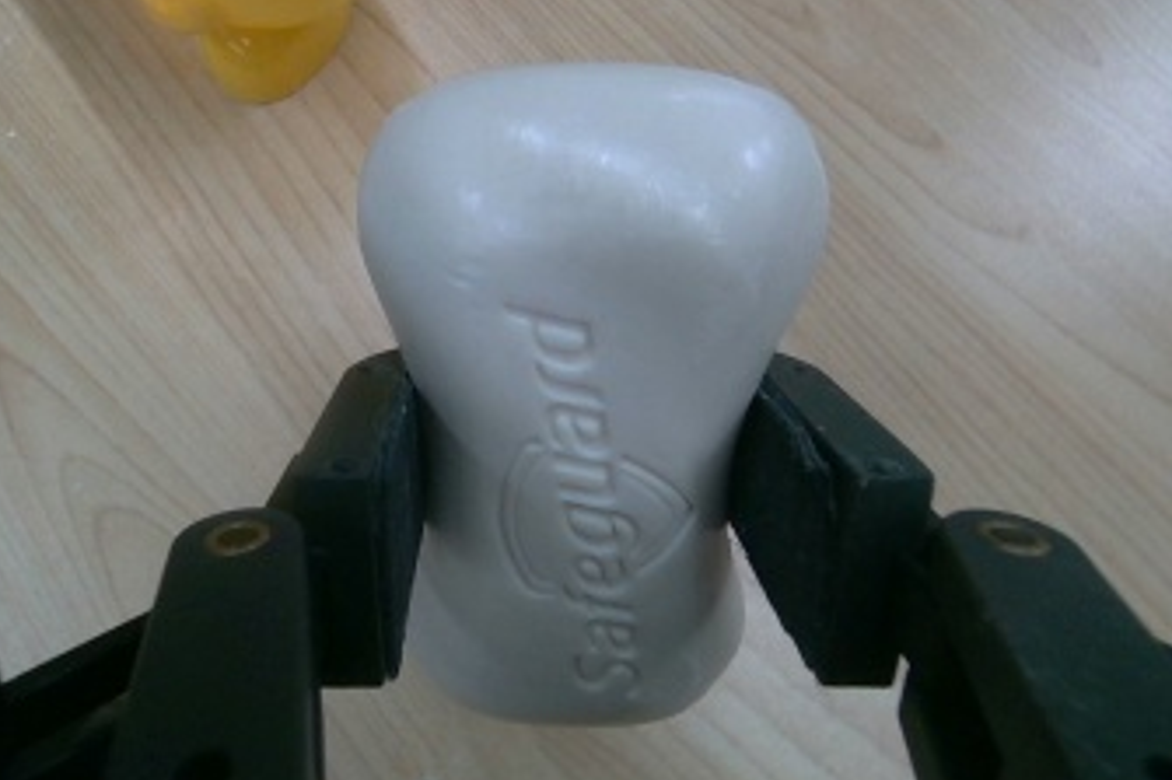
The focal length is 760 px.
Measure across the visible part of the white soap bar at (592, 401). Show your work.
Real size ≈ 7.8 cm
Edges: (592, 68), (592, 722)
Apparent size = 722 − 68 = 654 px
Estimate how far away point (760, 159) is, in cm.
7.7
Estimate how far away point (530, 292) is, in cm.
7.9
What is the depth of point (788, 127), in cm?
8.0
